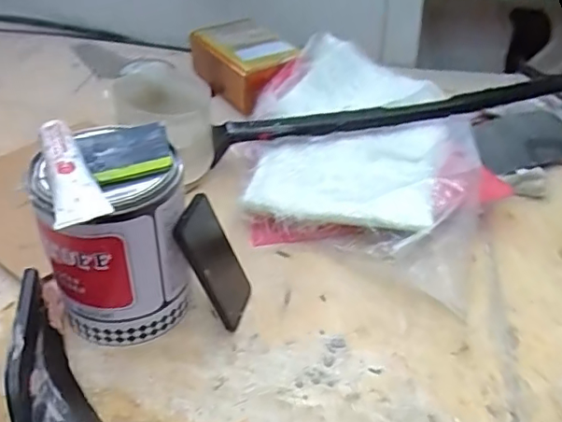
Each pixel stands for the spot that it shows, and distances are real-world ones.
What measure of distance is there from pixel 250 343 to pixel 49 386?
228 millimetres

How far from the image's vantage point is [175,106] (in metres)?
1.013

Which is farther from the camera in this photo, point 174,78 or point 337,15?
point 337,15

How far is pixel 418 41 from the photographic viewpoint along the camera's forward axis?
51.86 inches

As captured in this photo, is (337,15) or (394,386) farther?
(337,15)

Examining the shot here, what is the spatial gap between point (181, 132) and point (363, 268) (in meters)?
0.335

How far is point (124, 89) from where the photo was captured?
0.880 metres

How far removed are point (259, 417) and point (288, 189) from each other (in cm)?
34.0

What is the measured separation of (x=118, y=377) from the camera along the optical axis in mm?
612

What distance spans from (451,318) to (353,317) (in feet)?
0.418

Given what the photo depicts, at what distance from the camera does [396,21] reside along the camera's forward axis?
128.0 cm

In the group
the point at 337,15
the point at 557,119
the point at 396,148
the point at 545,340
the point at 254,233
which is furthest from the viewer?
the point at 337,15

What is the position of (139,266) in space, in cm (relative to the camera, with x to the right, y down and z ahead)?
(-15.5, 6.1, 58.7)

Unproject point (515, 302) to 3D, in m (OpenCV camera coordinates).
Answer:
(0.310, 0.121, 0.704)

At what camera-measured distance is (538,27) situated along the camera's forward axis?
4.588ft

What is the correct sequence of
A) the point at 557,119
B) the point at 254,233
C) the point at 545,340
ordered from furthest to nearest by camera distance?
the point at 557,119
the point at 254,233
the point at 545,340

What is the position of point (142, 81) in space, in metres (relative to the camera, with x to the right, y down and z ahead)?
(-0.236, -0.220, 0.908)

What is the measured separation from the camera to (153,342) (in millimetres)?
653

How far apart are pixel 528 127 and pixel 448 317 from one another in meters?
0.500

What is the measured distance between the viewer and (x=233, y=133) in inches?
35.88

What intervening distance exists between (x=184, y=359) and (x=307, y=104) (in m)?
0.557

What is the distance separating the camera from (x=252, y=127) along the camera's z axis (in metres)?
0.923

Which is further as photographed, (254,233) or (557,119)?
(557,119)
